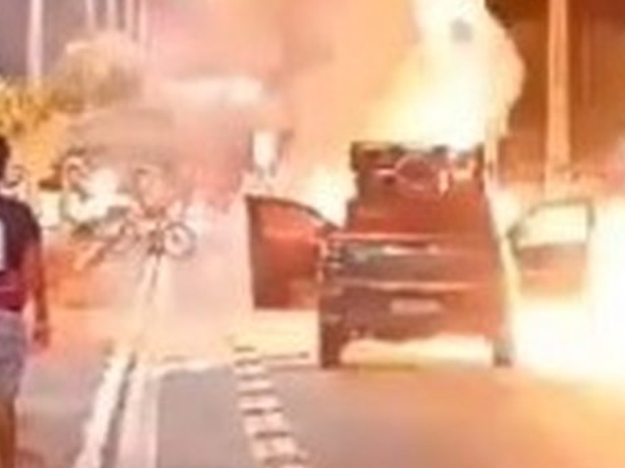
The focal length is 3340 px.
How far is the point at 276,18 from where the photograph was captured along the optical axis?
210 ft

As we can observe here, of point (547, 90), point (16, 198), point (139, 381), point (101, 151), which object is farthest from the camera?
point (101, 151)

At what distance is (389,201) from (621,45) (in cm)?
4486

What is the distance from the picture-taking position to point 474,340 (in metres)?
31.2

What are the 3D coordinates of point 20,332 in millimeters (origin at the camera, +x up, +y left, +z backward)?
(-484, 1427, -16393)

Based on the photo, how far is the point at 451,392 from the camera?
27.0m

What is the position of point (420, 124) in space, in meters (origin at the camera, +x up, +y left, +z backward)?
(1.87, -1.84, -56.80)

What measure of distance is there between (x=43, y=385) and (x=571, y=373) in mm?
5162

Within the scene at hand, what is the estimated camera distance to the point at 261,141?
74.2 metres

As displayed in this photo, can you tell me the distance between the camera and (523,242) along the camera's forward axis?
36353 millimetres

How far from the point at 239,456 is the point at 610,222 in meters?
18.9

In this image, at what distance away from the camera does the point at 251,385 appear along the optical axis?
27.9 meters

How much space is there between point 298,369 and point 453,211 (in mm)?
2169

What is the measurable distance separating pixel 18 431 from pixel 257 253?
16552 mm

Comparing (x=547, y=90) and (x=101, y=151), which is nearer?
(x=547, y=90)

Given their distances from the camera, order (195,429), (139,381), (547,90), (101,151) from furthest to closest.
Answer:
(101,151) > (547,90) > (139,381) > (195,429)

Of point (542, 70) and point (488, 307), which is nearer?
point (488, 307)

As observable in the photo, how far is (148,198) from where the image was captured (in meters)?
67.4

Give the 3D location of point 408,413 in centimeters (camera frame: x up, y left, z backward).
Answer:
(-132, -71, -2454)

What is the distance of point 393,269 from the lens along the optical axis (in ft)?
97.0

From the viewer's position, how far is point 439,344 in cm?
3329

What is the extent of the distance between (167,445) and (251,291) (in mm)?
19878

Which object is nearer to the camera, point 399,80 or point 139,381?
point 139,381
